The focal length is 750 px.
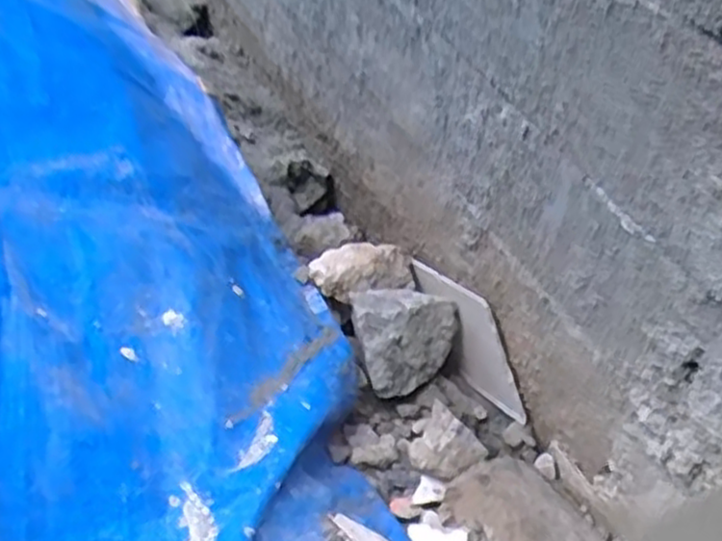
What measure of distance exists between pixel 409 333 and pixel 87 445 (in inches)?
18.39

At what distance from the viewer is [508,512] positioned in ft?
3.078

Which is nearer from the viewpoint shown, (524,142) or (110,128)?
(524,142)

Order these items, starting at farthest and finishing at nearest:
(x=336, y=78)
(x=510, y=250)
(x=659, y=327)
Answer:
(x=336, y=78)
(x=510, y=250)
(x=659, y=327)

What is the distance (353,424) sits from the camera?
111.9cm

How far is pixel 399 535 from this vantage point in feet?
3.128

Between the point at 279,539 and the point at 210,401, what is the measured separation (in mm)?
191

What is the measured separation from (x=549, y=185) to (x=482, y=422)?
46.8cm

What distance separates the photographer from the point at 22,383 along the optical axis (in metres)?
0.816

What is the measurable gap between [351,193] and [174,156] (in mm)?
349

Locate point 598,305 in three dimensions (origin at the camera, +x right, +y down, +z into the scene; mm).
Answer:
(260, 39, 826)

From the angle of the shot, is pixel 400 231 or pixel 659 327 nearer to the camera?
pixel 659 327

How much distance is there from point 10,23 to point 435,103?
0.634 m

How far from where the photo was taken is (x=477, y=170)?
947mm

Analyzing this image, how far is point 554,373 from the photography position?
98.9cm

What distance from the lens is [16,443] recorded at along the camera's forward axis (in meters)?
0.794

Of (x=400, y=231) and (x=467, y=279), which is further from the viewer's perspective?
(x=400, y=231)

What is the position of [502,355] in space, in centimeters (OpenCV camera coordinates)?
(20.5, 12.3, 108.5)

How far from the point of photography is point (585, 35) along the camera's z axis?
2.205 ft

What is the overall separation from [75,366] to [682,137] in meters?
0.689

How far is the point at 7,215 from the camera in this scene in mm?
893

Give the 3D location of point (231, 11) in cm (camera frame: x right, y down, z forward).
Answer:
(-27.1, -54.3, 157.7)

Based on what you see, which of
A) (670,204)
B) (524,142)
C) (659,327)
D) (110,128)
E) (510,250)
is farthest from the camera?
(110,128)
